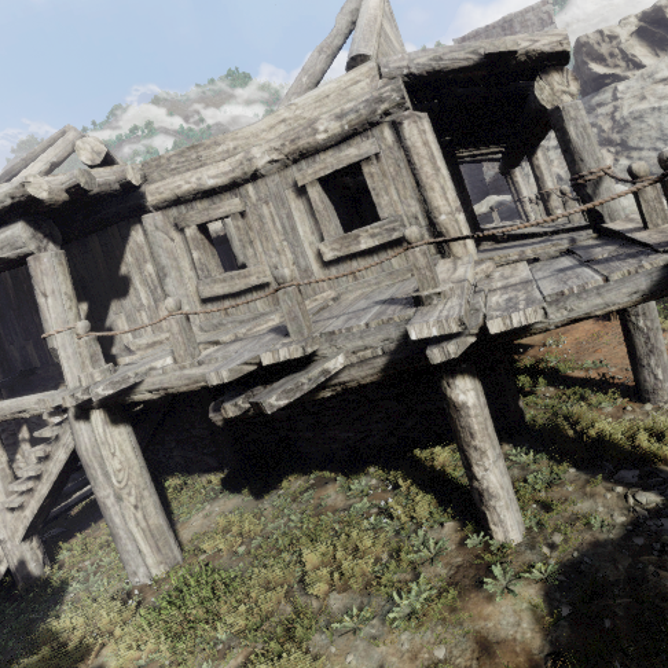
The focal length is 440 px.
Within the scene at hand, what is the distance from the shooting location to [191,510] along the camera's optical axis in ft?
25.4

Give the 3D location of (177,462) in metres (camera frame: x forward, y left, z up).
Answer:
(8.65, 2.88, -2.38)

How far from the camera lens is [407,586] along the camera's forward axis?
4.57 metres

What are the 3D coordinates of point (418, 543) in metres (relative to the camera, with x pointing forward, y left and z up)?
(5.00, -0.97, -2.34)

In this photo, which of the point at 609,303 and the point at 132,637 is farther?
the point at 132,637

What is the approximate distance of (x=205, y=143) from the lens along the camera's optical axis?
281 inches

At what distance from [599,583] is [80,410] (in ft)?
20.1

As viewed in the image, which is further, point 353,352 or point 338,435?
point 338,435

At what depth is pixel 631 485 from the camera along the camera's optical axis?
4616 millimetres

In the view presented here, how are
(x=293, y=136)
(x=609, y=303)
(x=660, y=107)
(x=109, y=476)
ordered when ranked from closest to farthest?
(x=609, y=303) < (x=109, y=476) < (x=293, y=136) < (x=660, y=107)

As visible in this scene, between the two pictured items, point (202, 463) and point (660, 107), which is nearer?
point (202, 463)

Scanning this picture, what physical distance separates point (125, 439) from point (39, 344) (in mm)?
4634

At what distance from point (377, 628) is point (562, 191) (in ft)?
26.4

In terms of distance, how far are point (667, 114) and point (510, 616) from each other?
1513 cm

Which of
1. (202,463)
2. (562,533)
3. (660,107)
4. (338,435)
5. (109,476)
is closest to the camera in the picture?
(562,533)

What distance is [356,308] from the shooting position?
5.42 meters

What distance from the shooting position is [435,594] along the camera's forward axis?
4271 millimetres

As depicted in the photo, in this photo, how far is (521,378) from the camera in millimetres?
7567

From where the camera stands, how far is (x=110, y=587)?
661 centimetres

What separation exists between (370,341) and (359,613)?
2.70 metres

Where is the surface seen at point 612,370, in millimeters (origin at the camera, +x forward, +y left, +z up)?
(6969, -4619, -589)

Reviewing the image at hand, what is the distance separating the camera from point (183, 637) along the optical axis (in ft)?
15.9

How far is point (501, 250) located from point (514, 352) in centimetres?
303
